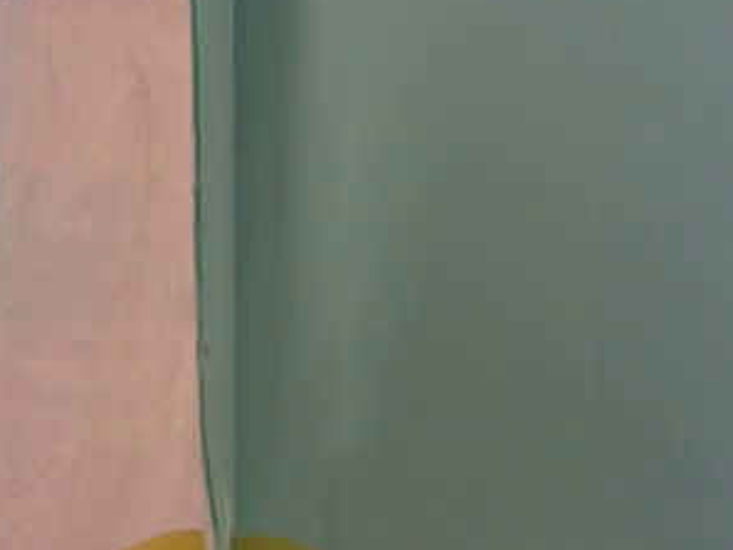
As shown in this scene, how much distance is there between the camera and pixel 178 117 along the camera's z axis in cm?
34.3

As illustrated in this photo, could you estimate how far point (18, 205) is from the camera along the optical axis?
17.63 inches

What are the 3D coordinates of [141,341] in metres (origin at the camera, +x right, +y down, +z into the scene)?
(-0.085, 0.025, 0.361)

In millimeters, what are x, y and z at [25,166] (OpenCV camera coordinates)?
(-162, -52, 444)

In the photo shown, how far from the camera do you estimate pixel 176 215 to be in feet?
1.128

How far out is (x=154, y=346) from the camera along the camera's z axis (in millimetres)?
355

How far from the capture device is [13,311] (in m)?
0.451

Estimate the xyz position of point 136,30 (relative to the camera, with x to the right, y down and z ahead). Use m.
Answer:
(-0.090, -0.096, 0.368)

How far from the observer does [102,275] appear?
0.384 m

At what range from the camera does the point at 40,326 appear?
16.87 inches

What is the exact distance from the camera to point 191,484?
1.097 feet

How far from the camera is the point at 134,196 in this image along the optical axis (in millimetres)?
366
